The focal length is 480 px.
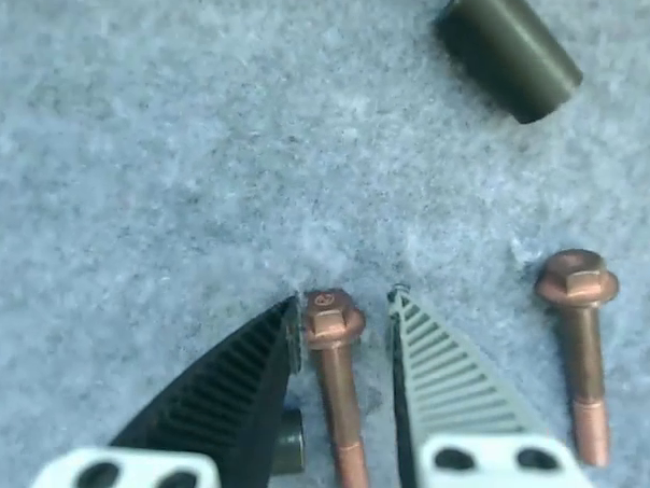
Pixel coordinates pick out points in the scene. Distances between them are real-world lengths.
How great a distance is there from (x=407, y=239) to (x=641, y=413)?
0.322 ft

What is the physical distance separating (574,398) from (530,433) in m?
0.09

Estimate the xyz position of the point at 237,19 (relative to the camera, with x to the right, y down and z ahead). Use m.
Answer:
(-0.022, -0.055, 0.120)

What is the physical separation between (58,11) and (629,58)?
14.6cm

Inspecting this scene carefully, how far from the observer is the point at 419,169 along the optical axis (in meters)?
0.13

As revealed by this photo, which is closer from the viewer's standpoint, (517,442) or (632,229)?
(517,442)

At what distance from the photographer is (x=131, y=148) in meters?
0.13

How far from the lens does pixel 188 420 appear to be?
3.50 inches

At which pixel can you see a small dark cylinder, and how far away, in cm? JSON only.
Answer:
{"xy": [291, 450], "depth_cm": 13.5}

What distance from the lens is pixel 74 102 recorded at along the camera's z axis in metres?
0.12

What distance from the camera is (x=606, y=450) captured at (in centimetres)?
15.3

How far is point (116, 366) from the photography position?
0.460 feet

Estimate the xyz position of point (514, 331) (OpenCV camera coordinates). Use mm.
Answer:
(57, 26, 146)

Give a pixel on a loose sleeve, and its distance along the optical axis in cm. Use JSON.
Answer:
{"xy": [511, 49], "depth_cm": 11.2}

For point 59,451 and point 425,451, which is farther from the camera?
point 59,451

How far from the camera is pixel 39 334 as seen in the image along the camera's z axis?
0.447 feet

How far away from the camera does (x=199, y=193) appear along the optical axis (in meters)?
0.13

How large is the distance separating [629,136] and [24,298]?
172 mm

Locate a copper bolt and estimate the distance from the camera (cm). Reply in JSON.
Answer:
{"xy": [333, 318], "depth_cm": 12.9}
